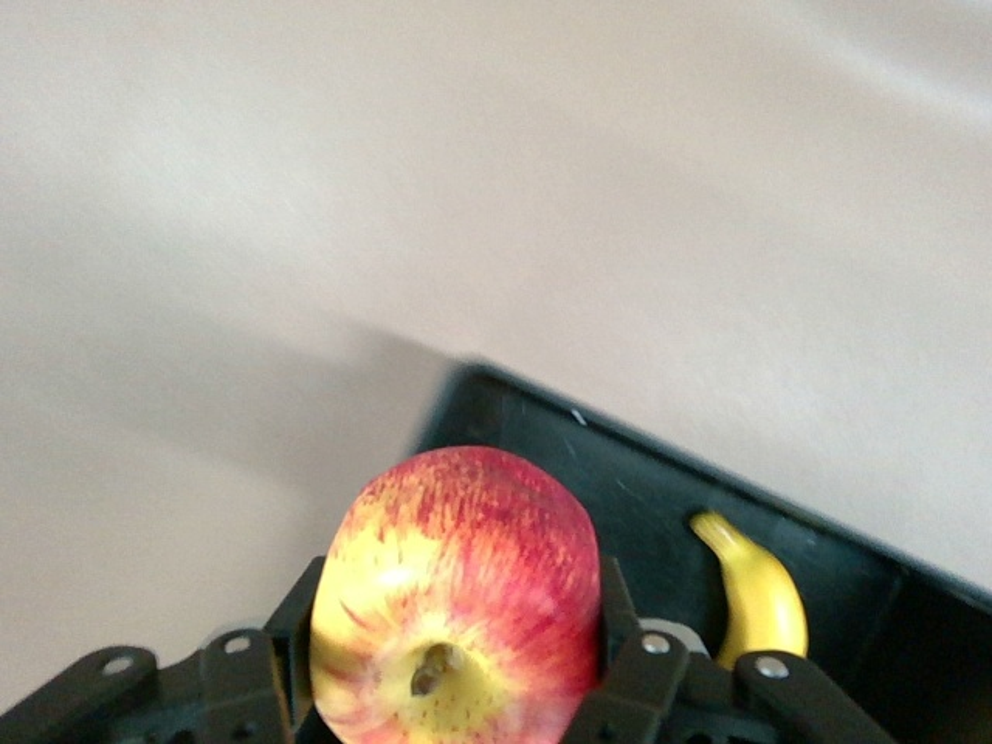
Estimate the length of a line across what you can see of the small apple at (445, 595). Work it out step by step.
Actual size ≈ 6.0 cm
Edge pixels: (316, 595), (600, 595)
Apparent size = 600 - 316 = 284 px
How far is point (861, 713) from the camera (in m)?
0.09
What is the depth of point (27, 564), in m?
0.34
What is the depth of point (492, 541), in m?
0.12
